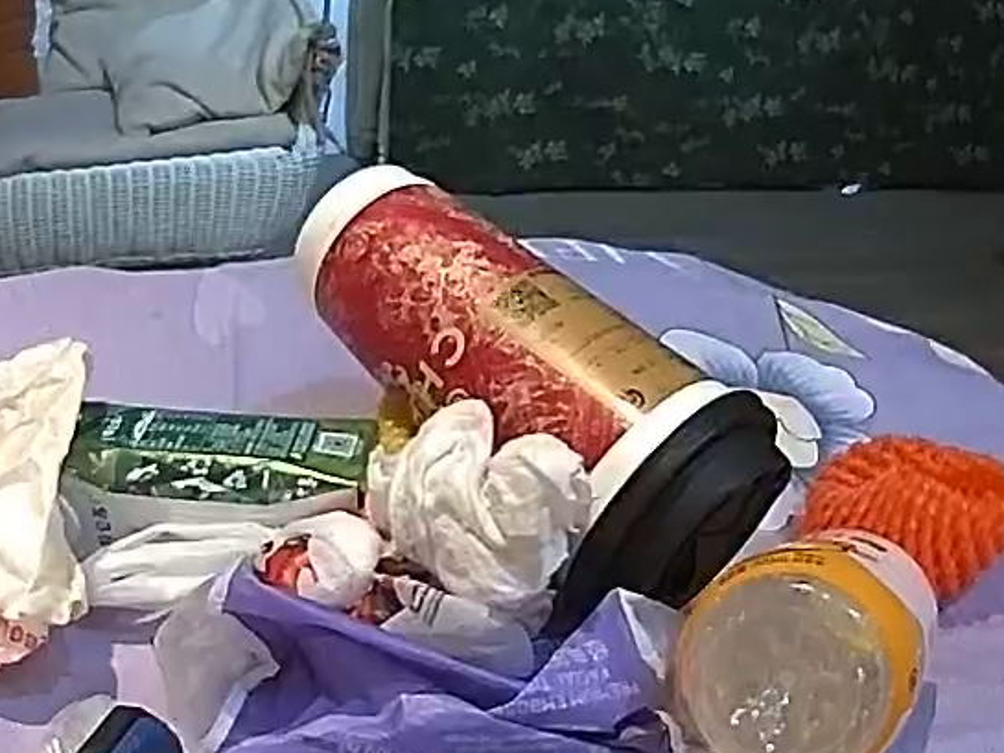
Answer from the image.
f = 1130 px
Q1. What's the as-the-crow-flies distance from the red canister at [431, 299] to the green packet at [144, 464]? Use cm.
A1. 10.9

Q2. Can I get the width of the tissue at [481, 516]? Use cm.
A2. 4.2

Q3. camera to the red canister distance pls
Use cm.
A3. 36.3

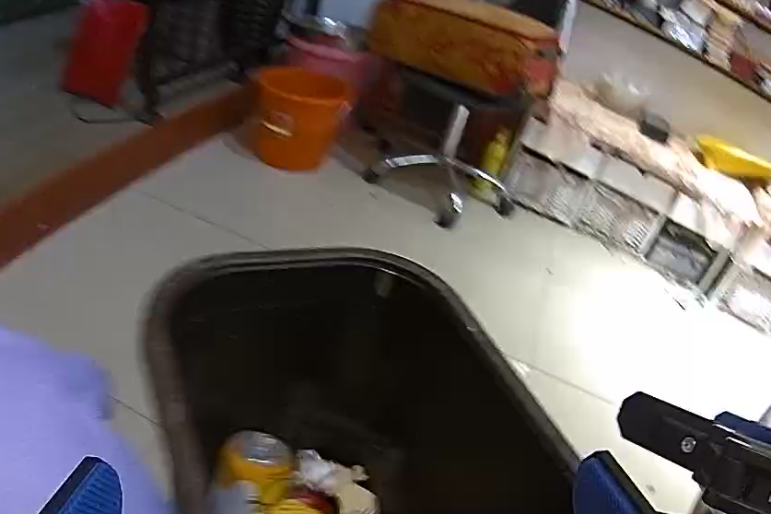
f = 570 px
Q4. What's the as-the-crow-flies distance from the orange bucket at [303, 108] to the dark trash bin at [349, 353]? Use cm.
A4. 129.3

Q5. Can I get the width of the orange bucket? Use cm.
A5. 25.9

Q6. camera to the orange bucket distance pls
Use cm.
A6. 157.4

